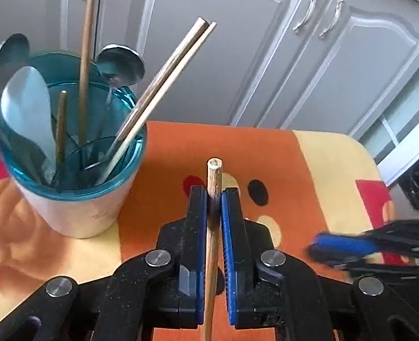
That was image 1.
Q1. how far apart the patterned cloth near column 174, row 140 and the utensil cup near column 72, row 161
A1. ~172 millimetres.

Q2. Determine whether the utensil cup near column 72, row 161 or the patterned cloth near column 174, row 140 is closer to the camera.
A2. The utensil cup.

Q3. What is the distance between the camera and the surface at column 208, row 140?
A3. ~418 millimetres.

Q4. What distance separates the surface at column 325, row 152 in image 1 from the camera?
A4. ~472 millimetres.

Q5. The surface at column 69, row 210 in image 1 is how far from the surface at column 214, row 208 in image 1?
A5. ~146 millimetres.

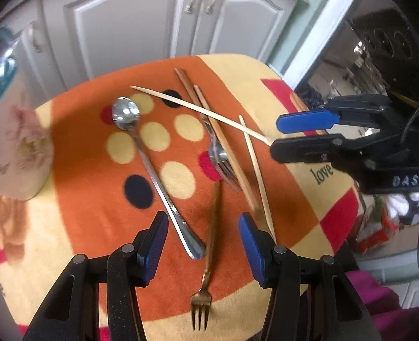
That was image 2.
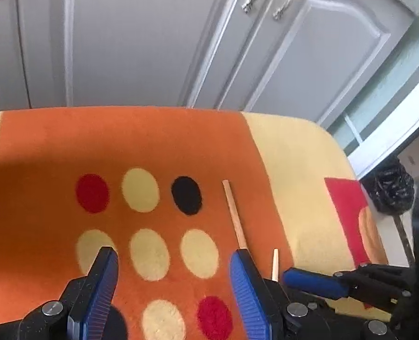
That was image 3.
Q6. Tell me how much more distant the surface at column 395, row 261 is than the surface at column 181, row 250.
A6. ~709 millimetres.

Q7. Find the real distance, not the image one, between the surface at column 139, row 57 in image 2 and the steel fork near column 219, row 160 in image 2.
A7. ~498 millimetres.

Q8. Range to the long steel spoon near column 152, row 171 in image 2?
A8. ~163 millimetres.

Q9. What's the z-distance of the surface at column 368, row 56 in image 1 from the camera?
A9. ~721 millimetres.

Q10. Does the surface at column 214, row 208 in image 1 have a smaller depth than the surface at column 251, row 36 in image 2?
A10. Yes.

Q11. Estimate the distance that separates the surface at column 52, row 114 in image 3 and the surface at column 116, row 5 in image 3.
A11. ~287 millimetres.

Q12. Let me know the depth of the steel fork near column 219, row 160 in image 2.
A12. ~181 millimetres.

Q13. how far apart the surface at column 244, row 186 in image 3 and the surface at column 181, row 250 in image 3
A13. ~92 millimetres.

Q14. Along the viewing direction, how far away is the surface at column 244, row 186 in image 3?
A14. ~273 millimetres.

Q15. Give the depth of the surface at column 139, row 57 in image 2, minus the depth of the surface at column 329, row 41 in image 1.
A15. -223 millimetres.

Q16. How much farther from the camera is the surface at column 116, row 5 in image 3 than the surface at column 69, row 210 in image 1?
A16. 192 millimetres.

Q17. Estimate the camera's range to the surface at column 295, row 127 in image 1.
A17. ~936 millimetres.

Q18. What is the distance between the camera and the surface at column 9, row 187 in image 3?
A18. ~190 millimetres.

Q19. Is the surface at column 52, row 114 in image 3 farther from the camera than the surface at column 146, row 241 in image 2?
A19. Yes.

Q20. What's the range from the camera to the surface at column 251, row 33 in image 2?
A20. ~535 millimetres.

